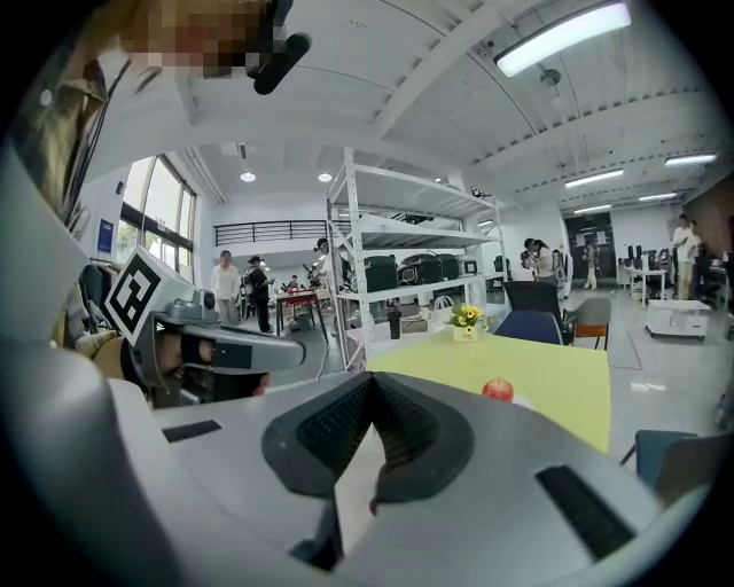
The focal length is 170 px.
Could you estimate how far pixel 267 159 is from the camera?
385.4 cm

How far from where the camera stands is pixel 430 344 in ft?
2.754

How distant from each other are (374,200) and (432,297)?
356.3 centimetres

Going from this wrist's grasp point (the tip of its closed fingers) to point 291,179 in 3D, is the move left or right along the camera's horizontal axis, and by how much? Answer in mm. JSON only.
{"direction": "left", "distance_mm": 2845}

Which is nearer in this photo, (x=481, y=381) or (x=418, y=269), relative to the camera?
(x=481, y=381)

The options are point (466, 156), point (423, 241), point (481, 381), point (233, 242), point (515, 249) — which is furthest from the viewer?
point (233, 242)

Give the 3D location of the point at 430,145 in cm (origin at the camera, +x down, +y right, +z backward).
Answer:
(-206.4, 83.6, -200.6)

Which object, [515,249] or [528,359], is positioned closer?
[528,359]

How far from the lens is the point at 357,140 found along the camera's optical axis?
1.594 meters

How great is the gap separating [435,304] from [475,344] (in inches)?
81.17

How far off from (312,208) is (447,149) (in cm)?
593.6

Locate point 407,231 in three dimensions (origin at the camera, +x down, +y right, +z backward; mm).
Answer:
(-402, 246, -1167)

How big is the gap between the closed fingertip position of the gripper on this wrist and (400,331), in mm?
1314

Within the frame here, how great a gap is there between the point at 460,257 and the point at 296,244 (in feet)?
21.163

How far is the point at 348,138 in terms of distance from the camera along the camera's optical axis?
5.044 feet

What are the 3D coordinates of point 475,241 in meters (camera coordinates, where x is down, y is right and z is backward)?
(-0.540, 1.179, -1.786)

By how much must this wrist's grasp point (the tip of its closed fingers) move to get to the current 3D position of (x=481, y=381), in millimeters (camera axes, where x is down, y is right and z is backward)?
(253, 364, -370)

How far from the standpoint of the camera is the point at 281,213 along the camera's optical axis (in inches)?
242.18

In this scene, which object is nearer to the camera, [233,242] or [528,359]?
[528,359]

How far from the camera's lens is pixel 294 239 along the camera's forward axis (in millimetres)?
6517

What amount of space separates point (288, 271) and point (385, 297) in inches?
270.12

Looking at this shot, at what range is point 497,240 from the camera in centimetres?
180.3

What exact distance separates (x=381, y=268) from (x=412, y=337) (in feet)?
1.821

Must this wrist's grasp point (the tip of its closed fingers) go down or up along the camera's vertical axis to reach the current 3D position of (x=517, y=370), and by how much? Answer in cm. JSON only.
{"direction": "down", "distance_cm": 23.4}

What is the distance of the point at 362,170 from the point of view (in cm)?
100.8

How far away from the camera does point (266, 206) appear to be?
19.229ft

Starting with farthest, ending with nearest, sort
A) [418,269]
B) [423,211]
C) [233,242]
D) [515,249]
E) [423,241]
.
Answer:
[233,242], [515,249], [423,211], [423,241], [418,269]
